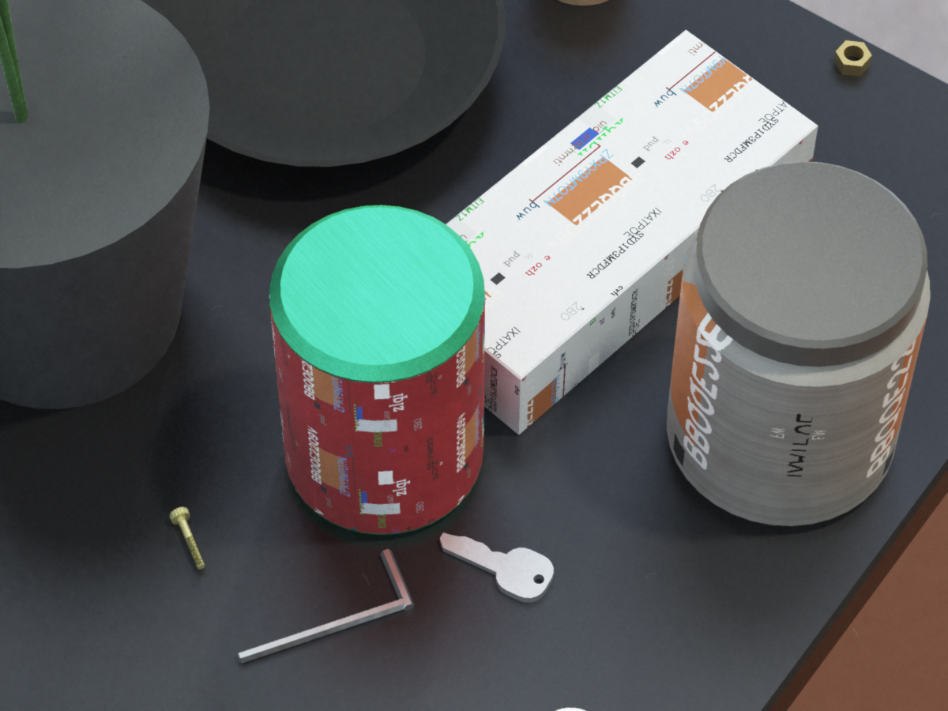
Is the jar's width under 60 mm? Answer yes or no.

no

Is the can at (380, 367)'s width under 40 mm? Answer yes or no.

no

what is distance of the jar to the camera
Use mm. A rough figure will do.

944 mm

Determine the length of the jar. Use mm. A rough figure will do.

137 mm

